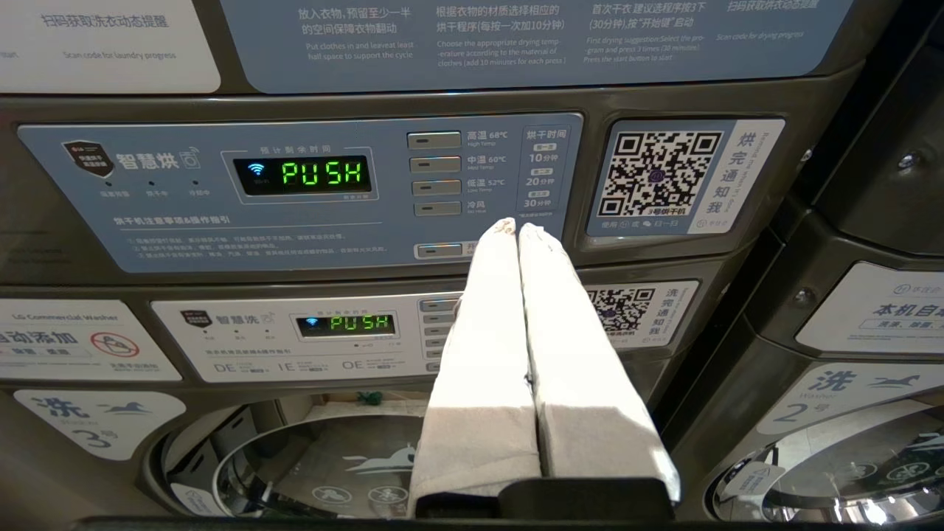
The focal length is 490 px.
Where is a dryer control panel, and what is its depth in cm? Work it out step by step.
Pixel: (295, 185)
Opposite edges: (68, 199), (569, 188)
Size in pixels = √((569 - 68)² + (199 - 188)²) = 501 px
Physical size ≈ 27.9 cm
Depth = focal length · physical size / size in pixels = 490 · 27.9 / 501 = 27.3 cm
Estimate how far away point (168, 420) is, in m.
0.462
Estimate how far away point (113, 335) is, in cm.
36.2
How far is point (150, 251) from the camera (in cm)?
29.6
